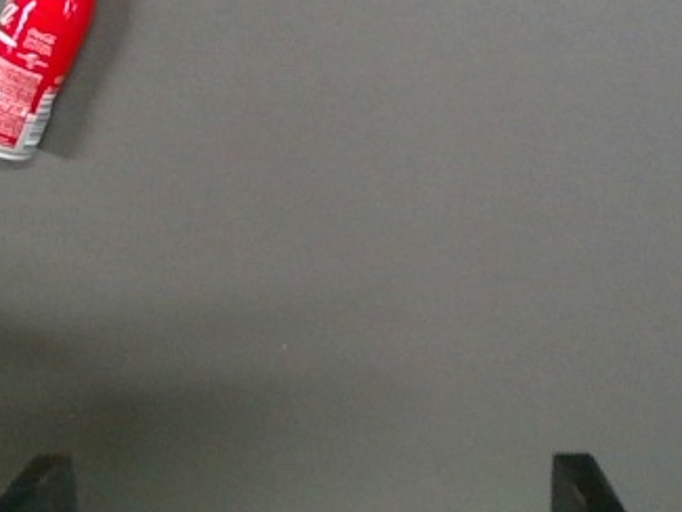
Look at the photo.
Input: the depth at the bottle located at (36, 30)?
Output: approx. 52.6 centimetres
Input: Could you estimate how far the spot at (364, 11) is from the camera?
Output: approx. 55.9 centimetres
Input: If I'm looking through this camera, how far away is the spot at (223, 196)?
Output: approx. 59.7 centimetres
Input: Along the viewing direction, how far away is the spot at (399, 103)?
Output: approx. 57.7 centimetres
